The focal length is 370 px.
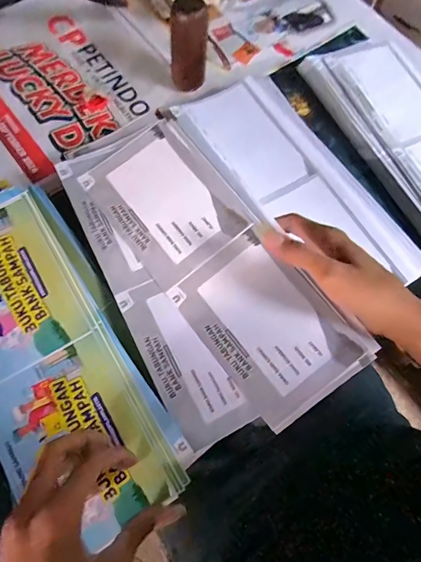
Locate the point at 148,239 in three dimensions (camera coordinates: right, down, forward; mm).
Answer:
(-61, -40, 364)

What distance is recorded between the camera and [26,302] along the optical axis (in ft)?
1.100

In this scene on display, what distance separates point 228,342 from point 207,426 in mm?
74

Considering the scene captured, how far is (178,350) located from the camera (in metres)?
0.333

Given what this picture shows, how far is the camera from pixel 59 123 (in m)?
0.457

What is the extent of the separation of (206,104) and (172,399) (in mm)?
335

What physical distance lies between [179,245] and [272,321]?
0.373ft

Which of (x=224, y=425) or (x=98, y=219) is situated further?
(x=98, y=219)

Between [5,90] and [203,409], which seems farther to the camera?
[5,90]

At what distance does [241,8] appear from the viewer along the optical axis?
1.805 ft

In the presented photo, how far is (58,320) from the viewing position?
13.03 inches

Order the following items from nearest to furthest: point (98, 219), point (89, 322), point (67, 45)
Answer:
1. point (89, 322)
2. point (98, 219)
3. point (67, 45)

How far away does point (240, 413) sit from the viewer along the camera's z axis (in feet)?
1.047

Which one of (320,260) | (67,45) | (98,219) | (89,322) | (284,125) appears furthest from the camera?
(67,45)

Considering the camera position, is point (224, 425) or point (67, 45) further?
point (67, 45)

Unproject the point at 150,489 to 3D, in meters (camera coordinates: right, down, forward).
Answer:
(-0.047, 0.165, 0.295)

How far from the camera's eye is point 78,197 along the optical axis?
375mm

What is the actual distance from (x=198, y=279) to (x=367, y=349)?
0.160 metres

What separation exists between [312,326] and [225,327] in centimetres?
7.8

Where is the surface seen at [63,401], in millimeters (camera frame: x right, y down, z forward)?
(-124, 101, 314)

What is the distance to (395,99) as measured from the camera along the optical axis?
51.4 centimetres

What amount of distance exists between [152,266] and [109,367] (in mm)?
100

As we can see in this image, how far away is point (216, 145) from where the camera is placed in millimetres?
419
